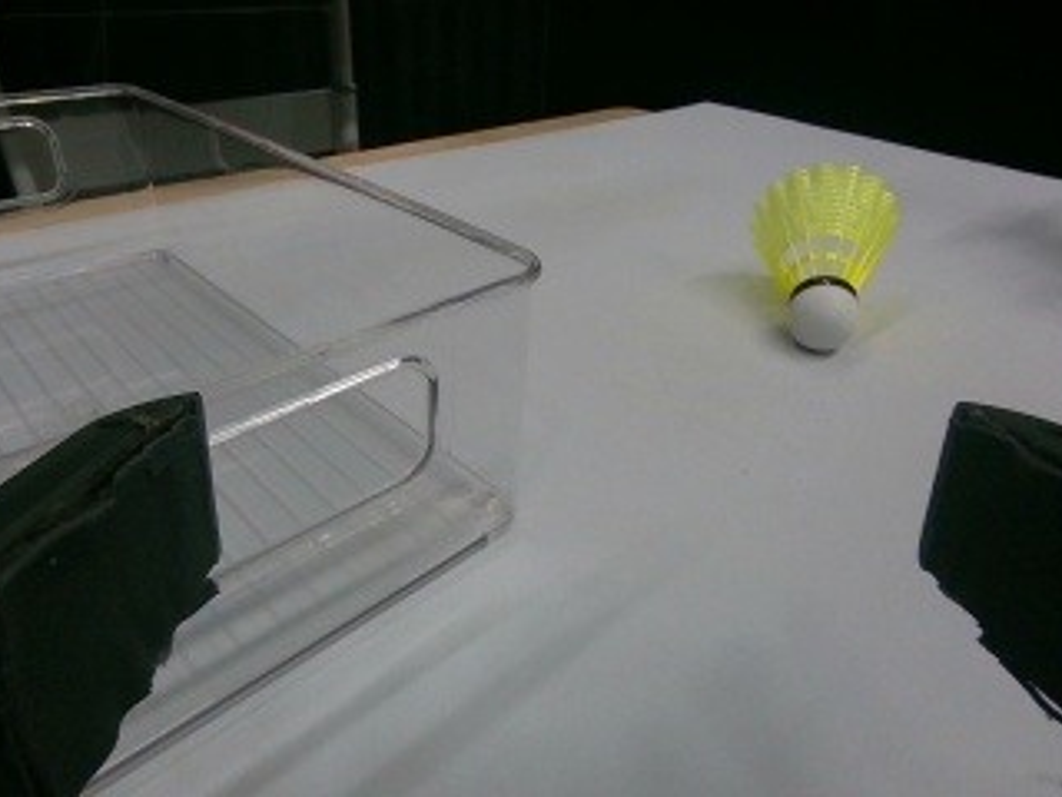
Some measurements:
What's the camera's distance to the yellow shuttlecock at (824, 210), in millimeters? 313 millimeters
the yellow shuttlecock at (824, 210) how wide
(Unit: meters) 0.055 meters
